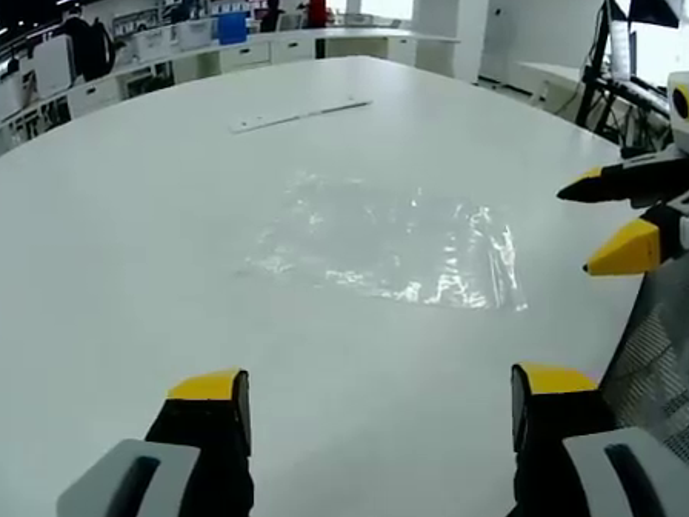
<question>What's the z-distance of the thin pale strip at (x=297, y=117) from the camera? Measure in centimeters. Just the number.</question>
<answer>54.4</answer>
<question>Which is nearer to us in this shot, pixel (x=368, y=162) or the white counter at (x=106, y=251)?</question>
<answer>white counter at (x=106, y=251)</answer>
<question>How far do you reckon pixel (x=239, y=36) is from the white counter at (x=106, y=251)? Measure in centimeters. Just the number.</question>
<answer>233.7</answer>
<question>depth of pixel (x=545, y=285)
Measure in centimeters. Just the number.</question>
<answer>24.9</answer>
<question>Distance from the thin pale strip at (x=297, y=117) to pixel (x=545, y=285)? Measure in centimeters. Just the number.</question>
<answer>48.7</answer>
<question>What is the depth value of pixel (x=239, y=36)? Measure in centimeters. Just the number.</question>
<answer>188.3</answer>
